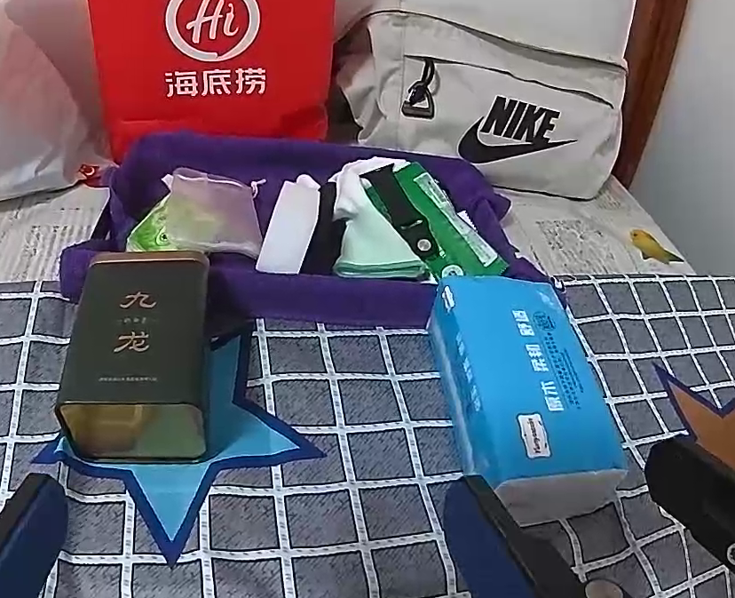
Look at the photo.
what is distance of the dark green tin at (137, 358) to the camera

about 26.7 cm

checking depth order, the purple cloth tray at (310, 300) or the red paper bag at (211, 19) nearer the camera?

the purple cloth tray

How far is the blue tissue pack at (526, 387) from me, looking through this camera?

about 30.4 cm

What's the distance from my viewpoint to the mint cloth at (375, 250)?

about 42.6 cm

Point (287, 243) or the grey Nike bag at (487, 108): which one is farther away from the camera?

the grey Nike bag at (487, 108)

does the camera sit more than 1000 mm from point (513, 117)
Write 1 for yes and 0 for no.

0

